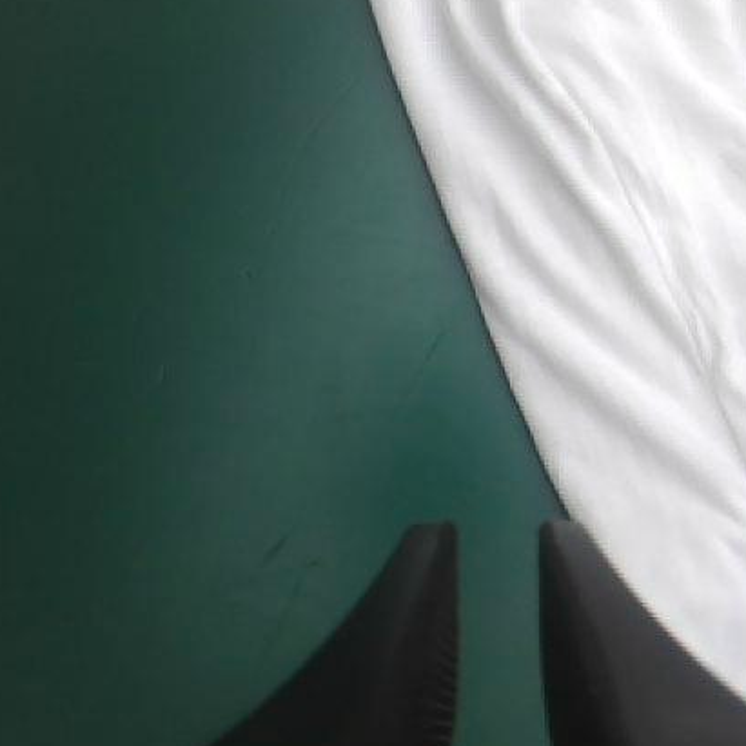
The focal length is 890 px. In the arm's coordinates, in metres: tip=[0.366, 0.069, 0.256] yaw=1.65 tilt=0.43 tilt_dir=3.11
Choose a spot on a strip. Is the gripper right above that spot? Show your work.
Strip: pixel (699, 320)
Going straight down, the gripper lands at: (452, 483)
Offset right in the picture ≈ 0.083 m
Offset up in the picture ≈ 0.057 m
Picture right, in the arm's axes = (cos(yaw), sin(yaw)) = (cos(1.65), sin(1.65)) = (-0.079, 0.997)
Picture up, in the arm's axes = (-sin(yaw), cos(yaw)) = (-0.997, -0.079)
Move = offset right × picture right + offset up × picture up = 0.083 × (-0.079, 0.997) + 0.057 × (-0.997, -0.079) = (-0.063, 0.078) m
Target = tip + move = (0.366, 0.069) + (-0.063, 0.078) = (0.303, 0.147) m
Distance to move = √((-0.063)² + 0.078²) = 0.100 m
Lined up (within 0.02 m)? 0.100 ≥ 0.02, so no
